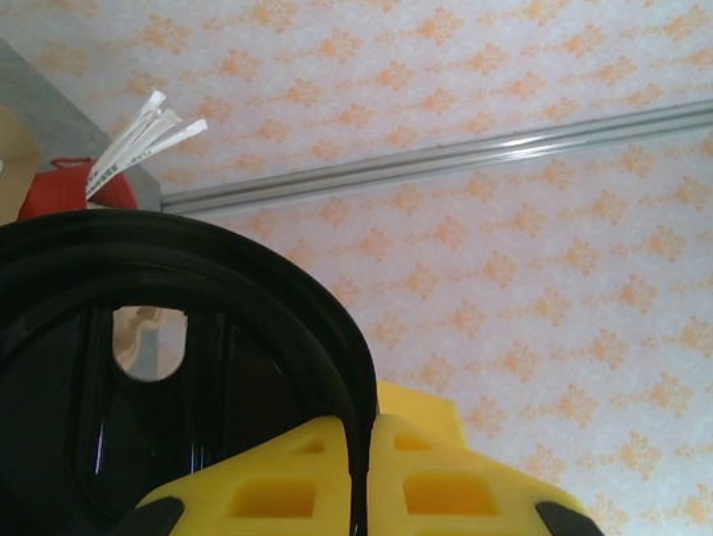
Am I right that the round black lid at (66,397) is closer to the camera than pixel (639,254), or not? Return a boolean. true
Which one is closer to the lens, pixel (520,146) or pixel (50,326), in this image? pixel (50,326)
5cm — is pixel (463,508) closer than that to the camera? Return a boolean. false
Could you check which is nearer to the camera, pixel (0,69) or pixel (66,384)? pixel (66,384)
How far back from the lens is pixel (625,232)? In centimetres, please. 77.9
